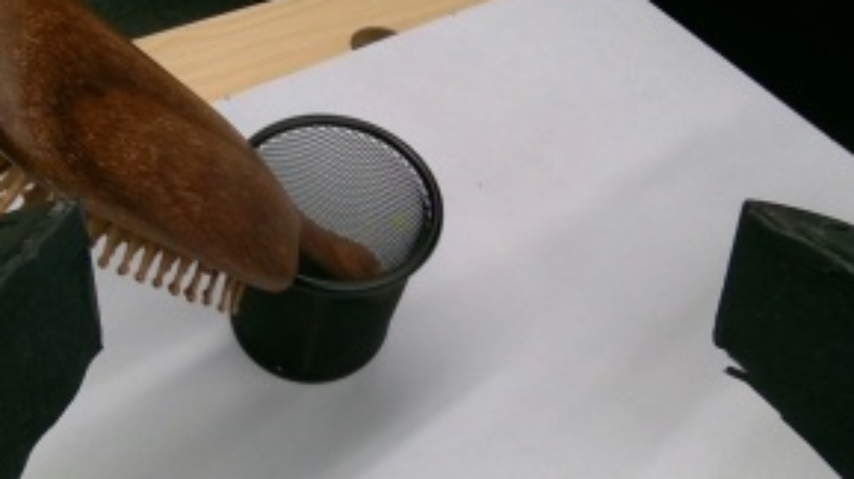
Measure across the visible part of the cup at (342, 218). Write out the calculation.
Actual span ≈ 12.4 cm
Endpoints: (324, 378), (354, 120)
Span in pixels = √((354 - 324)² + (378 - 120)²) = 260 px
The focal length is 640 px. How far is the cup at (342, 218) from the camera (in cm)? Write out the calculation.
Depth = focal length · actual span / span in pixels = 640 · 12.4 / 260 = 30.5 cm
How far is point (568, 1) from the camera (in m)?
0.550
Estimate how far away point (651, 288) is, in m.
0.386
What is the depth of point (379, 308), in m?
0.274
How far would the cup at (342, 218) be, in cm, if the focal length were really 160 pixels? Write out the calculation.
Depth = focal length · actual span / span in pixels = 160 · 12.4 / 260 = 7.6 cm
